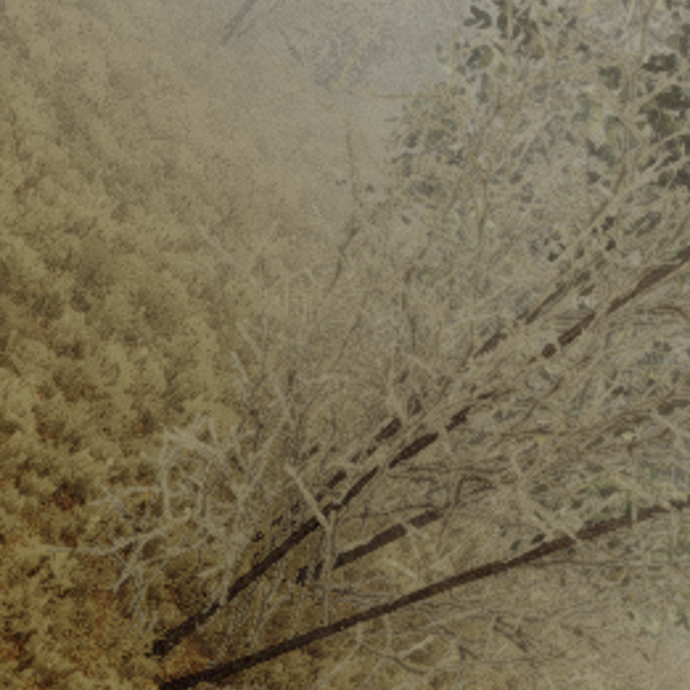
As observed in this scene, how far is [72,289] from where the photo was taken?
907 cm

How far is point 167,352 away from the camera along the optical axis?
10.0 metres

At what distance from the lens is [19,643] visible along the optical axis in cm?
585

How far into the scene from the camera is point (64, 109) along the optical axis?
12157 millimetres

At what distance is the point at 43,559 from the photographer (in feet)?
21.4

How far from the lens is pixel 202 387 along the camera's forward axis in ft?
31.2

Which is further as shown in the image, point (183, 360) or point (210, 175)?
point (210, 175)

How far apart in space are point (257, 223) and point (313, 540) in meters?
6.51

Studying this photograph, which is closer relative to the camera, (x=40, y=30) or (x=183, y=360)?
(x=183, y=360)

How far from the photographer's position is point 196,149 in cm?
1481

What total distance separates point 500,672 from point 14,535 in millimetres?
6494

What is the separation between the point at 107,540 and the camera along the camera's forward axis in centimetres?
728

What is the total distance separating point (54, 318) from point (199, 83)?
34.7 feet

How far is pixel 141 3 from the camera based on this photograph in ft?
58.3

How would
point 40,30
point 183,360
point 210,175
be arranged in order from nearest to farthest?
point 183,360 → point 40,30 → point 210,175

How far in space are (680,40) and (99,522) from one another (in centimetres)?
656

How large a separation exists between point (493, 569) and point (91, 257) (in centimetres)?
589

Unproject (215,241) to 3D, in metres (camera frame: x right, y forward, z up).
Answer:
(-1.00, 6.47, 0.73)

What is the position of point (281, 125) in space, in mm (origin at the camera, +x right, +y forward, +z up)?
(-1553, 20037, 4774)

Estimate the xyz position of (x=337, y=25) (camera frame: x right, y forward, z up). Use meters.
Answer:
(-0.42, 26.58, 9.06)

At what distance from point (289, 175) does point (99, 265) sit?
7.64m

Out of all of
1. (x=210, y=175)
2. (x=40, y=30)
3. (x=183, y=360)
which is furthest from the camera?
(x=210, y=175)
